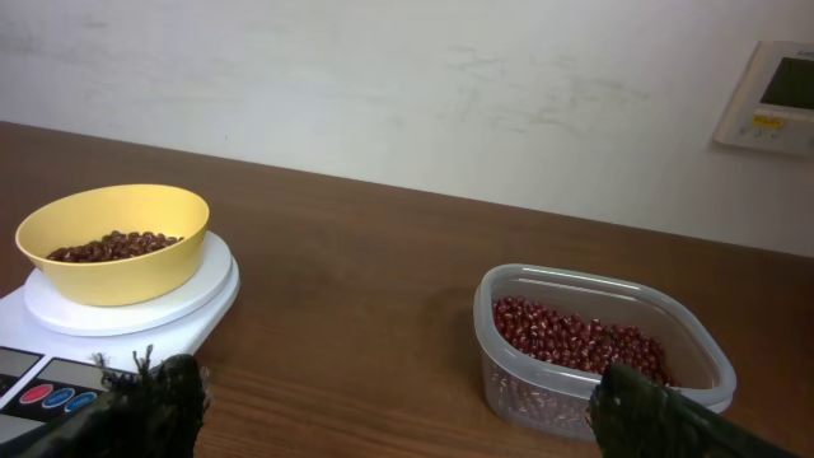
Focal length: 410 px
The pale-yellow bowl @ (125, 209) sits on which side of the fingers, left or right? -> left
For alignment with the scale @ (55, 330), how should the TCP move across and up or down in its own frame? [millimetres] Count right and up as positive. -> (-238, -108)
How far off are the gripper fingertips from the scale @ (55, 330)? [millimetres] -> 302
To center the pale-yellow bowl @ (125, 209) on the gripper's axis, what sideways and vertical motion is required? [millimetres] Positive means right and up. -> (-239, -59)
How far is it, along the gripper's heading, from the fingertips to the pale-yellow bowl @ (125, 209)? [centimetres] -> 25.1
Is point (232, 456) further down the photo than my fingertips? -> yes
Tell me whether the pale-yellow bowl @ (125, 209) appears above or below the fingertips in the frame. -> above
